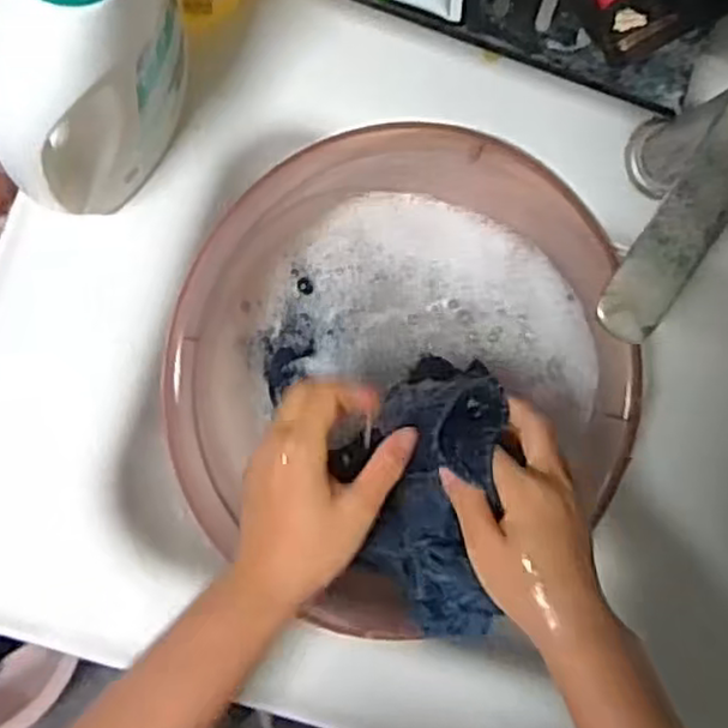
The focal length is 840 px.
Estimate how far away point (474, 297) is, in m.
0.512
